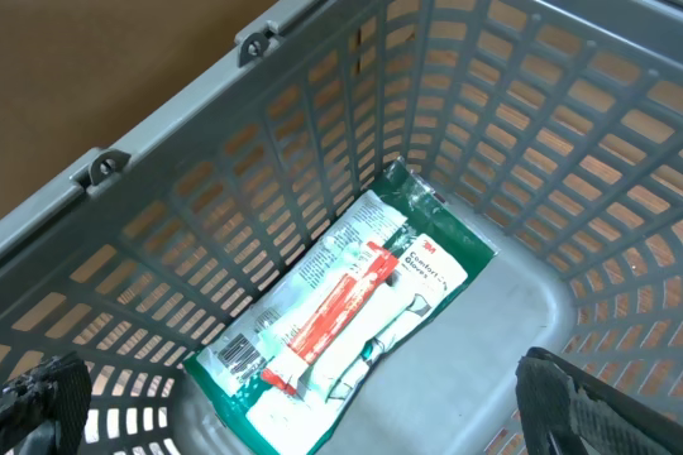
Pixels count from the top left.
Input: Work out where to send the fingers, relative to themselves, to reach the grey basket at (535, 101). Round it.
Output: Right: 16 cm; up: 3 cm; forward: 22 cm.
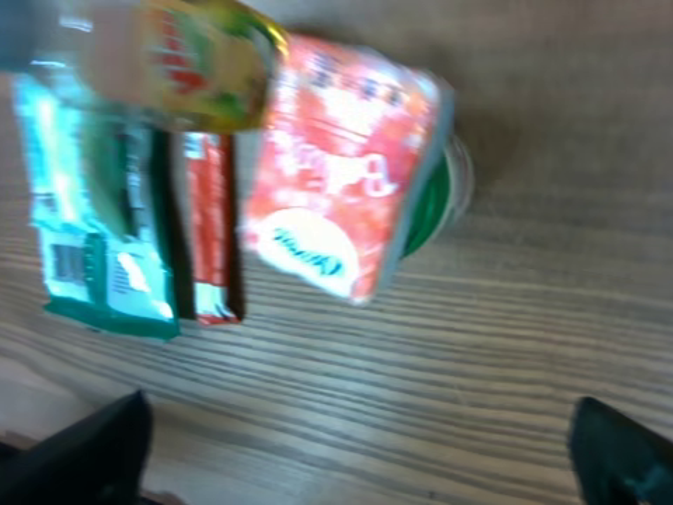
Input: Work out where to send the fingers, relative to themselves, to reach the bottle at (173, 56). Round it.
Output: Left: 7 cm; up: 7 cm; forward: 12 cm.
